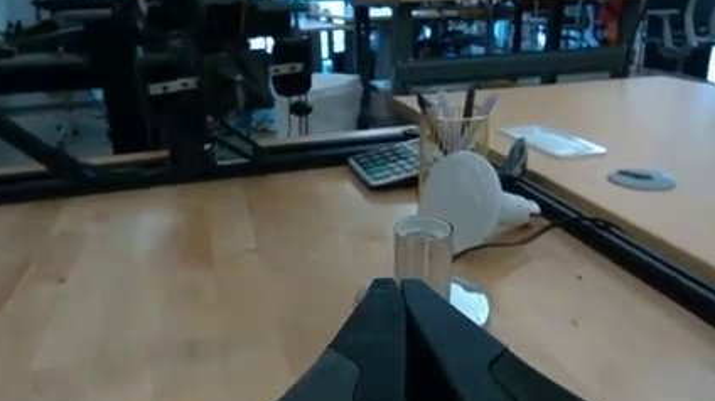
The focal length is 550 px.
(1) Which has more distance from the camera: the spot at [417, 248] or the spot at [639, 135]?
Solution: The farther one is the spot at [639, 135].
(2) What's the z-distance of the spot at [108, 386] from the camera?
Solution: Roughly 0.351 m.
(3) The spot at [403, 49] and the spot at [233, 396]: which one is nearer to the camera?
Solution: The spot at [233, 396], it seems.
